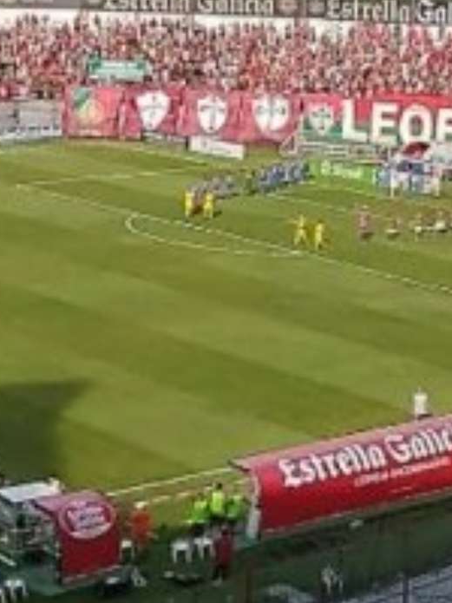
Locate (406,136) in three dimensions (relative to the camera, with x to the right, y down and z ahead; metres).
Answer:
(6.11, -5.59, 71.45)

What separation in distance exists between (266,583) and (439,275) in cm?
2460

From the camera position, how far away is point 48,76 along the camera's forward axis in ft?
261

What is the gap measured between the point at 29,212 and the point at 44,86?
839 inches

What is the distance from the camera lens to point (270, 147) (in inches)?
2872

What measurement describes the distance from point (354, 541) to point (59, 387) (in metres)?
11.3

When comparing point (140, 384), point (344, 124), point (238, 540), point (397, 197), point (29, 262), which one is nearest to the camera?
point (238, 540)

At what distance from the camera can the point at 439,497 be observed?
107ft

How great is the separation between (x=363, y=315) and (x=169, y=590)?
57.8 feet

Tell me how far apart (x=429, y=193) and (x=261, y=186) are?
16.3 feet

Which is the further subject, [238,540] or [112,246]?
[112,246]

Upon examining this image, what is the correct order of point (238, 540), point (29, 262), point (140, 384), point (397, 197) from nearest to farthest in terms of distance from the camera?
point (238, 540)
point (140, 384)
point (29, 262)
point (397, 197)

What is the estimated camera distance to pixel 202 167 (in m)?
67.7

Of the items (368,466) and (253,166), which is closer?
(368,466)

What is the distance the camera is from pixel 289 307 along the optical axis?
1805 inches

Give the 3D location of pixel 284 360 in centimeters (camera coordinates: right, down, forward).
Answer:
(114, 114, 4097)

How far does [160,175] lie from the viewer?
215 ft

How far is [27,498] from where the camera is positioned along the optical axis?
94.8ft

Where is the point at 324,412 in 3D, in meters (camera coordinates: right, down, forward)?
(1.72, 1.95, 37.12)

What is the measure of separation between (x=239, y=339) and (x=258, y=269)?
7.65m

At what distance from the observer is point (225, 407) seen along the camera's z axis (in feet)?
123

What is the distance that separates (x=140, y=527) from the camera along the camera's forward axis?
29.6 metres
